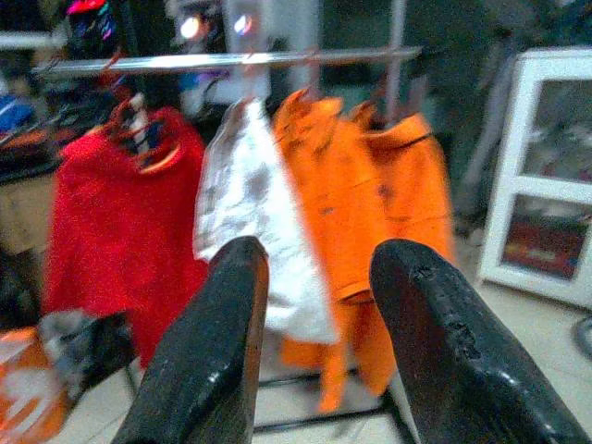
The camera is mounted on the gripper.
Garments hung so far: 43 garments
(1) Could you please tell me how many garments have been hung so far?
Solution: So far, 43 garments have been hung.
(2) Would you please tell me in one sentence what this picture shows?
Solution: A gripper with two dark fingers is pointed at a metal rack hung with red, white and orange garments.
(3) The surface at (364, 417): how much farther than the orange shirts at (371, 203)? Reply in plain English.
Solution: Relative to the camera, the surface at (364, 417) is deeper than the orange shirts at (371, 203) by 41.7 centimetres.
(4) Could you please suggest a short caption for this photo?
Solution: Gripper facing a clothes rack
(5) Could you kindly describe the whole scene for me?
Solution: Red, white and orange garments hang from a metal rack in a blurry indoor space with a pale floor. Two dark gripper fingers reach in from the bottom of the view. A white-framed cabinet stands on the right, and assorted items are cluttered on the left.
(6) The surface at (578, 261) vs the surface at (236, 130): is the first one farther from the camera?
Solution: Yes.
